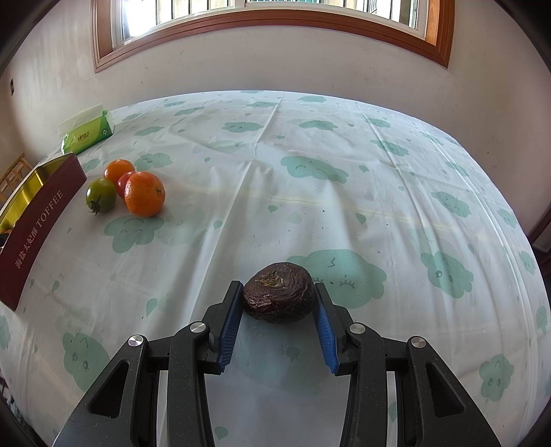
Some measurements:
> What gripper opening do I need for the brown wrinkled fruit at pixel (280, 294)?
3.7 centimeters
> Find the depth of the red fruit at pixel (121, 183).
16.4 centimeters
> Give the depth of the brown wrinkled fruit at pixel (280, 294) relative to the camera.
10.0 centimeters
